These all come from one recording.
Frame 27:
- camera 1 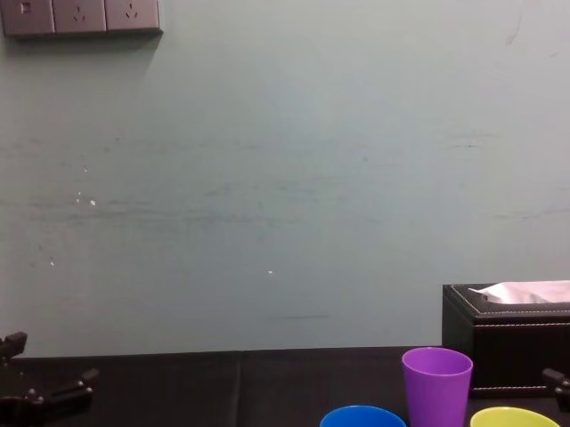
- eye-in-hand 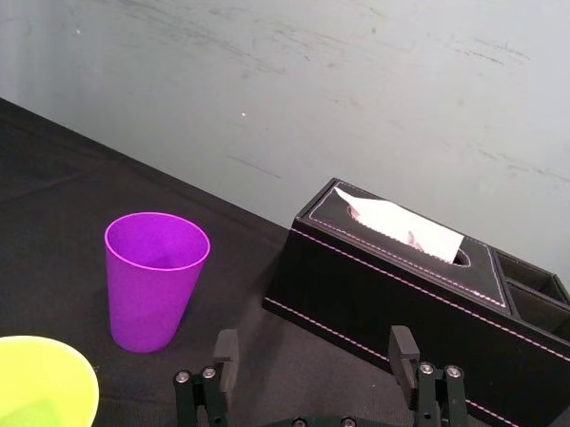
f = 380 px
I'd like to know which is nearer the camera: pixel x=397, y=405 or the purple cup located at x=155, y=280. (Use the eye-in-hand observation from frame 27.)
purple cup located at x=155, y=280
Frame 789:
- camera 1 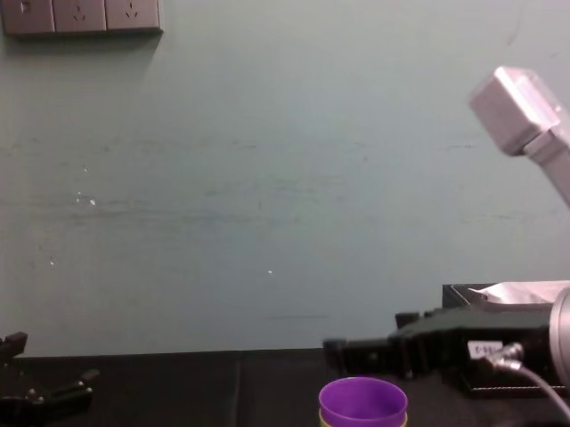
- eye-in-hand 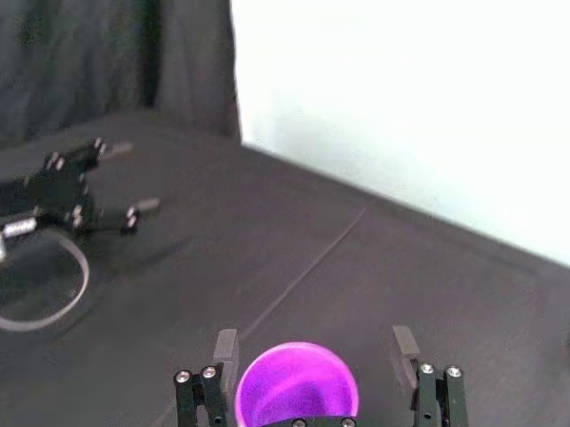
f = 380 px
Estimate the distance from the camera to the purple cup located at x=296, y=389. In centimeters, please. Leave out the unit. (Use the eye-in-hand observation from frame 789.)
23.7
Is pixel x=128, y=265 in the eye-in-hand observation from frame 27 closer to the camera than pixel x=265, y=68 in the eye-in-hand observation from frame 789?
Yes
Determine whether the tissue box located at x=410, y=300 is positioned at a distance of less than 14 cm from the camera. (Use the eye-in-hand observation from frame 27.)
No
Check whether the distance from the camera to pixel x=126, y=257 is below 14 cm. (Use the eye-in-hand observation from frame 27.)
No
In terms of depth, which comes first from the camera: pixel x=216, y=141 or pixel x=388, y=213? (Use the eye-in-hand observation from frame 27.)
pixel x=388, y=213
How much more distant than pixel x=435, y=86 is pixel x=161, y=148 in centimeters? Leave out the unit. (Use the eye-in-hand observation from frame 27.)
21.2
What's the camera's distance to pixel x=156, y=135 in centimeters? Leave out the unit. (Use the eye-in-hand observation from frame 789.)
69.9
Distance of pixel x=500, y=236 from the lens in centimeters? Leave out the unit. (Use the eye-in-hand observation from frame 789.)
70.6
